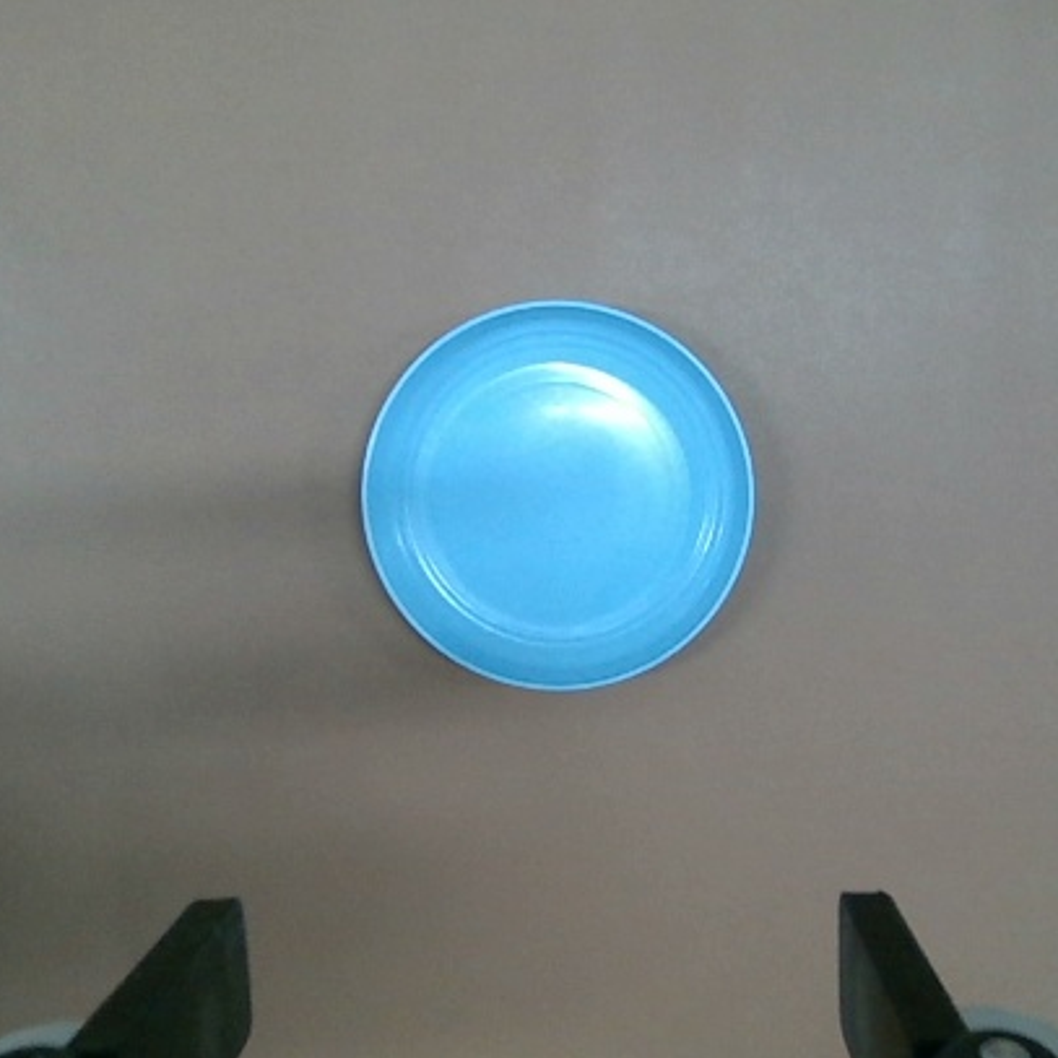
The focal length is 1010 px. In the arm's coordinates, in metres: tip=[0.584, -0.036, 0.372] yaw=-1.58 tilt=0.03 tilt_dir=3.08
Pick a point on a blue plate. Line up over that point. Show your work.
Blue plate: at (557, 466)
Where the gripper would land: (585, 550)
Gap right in the picture ≈ -0.013 m
Gap up in the picture ≈ 0.044 m
Picture right, in the arm's axes = (cos(yaw), sin(yaw)) = (cos(-1.58), sin(-1.58)) = (-0.009, -1.000)
Picture up, in the arm's axes = (-sin(yaw), cos(yaw)) = (1.000, -0.009)
Move = gap right × picture right + gap up × picture up = -0.013 × (-0.009, -1.000) + 0.044 × (1.000, -0.009) = (0.044, 0.013) m
New position = tip + move = (0.584, -0.036) + (0.044, 0.013) = (0.628, -0.023) m
Distance to move = √(0.044² + 0.013²) = 0.046 m
Already lined up (within 0.02 m)? 0.046 ≥ 0.02, so no
